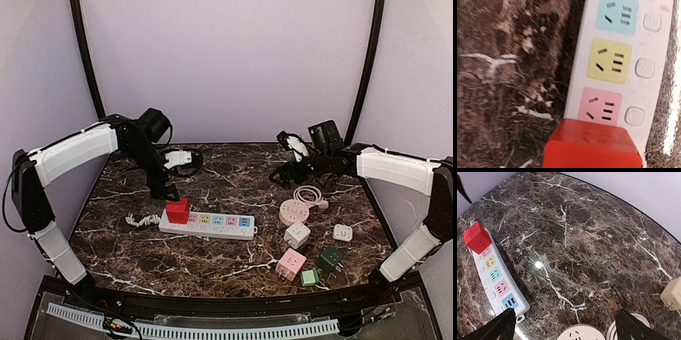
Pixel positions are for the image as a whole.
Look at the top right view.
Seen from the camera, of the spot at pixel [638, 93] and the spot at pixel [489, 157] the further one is the spot at pixel [489, 157].
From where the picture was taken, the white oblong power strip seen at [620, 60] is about 16.1cm away.
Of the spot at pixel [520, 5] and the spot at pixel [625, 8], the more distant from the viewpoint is the spot at pixel [520, 5].
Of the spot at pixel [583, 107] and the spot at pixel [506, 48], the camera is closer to the spot at pixel [583, 107].
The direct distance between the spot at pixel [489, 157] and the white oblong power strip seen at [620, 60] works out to 18.2cm.
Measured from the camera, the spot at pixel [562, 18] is 19.4cm away.
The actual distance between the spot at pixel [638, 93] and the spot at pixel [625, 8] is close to 7.4cm.
